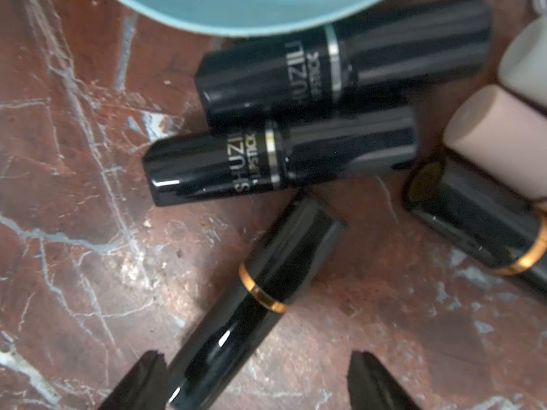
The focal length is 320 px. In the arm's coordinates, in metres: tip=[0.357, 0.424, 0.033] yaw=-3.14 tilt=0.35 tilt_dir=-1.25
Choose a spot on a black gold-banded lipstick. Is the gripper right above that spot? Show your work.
Black gold-banded lipstick: at (253, 300)
Going straight down, the gripper lands at: (259, 355)
Error right in the picture ~ -0.002 m
Error up in the picture ~ 0.018 m
Picture right, in the arm's axes = (cos(yaw), sin(yaw)) = (cos(-3.14), sin(-3.14)) = (-1.000, -0.002)
Picture up, in the arm's axes = (-sin(yaw), cos(yaw)) = (0.002, -1.000)
Move = error right * picture right + error up * picture up = -0.002 * (-1.000, -0.002) + 0.018 * (0.002, -1.000) = (0.002, -0.018) m
Target = tip + move = (0.357, 0.424) + (0.002, -0.018) = (0.359, 0.406) m
Length of the move = sqrt(0.002**2 + (-0.018)**2) = 0.018 m
Lined up (within 0.02 m)? 0.018 < 0.02, so yes
